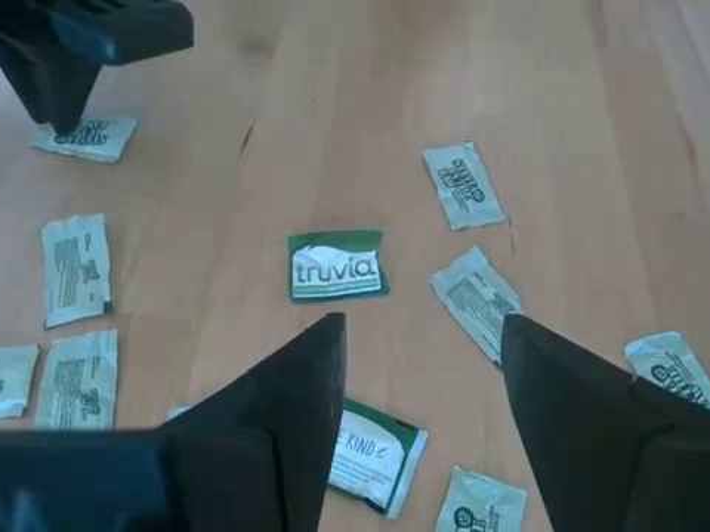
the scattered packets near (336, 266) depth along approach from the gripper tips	14.4 centimetres.
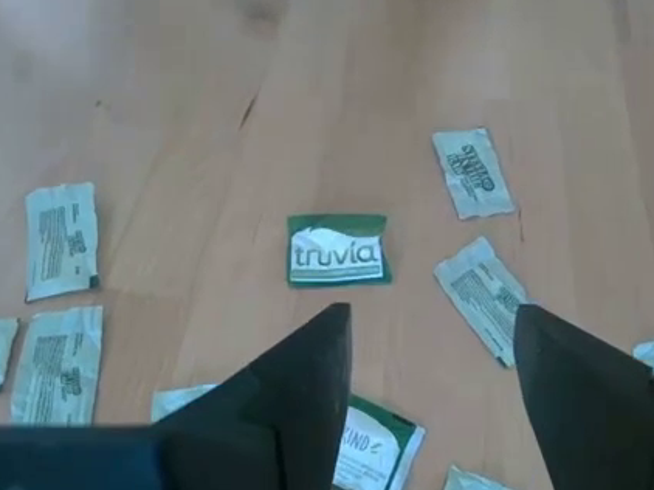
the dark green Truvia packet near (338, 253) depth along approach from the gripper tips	14.4 centimetres.
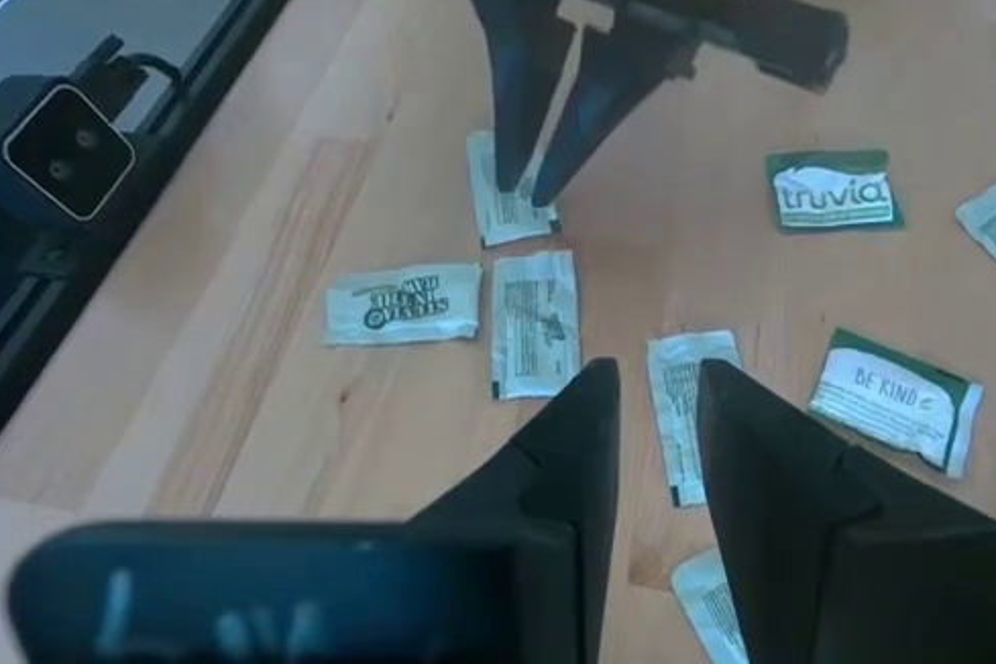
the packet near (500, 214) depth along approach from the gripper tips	18.1 centimetres.
